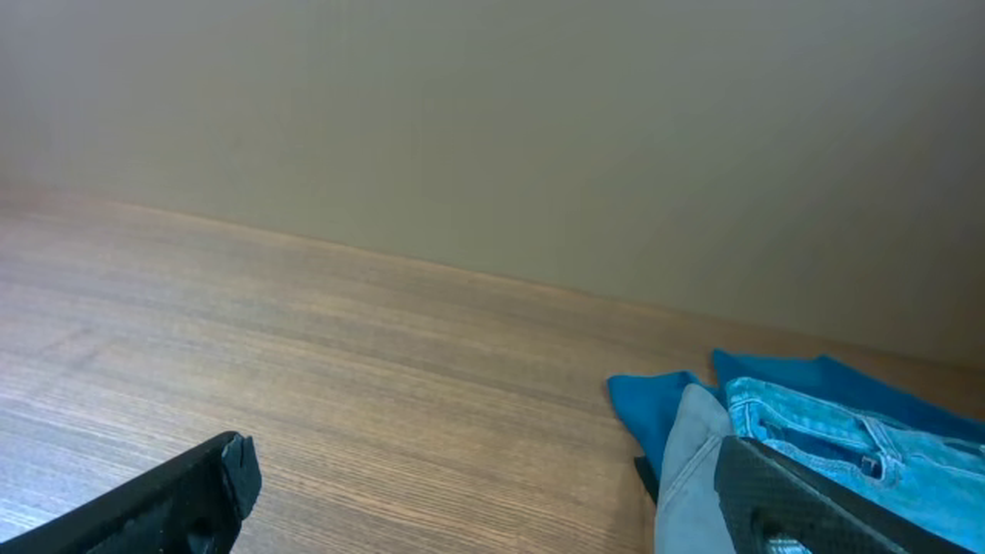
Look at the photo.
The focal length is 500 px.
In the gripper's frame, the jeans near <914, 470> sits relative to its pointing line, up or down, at 19.4 cm down.
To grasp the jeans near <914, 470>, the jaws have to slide right.
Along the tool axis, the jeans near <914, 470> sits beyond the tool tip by 18.6 cm.
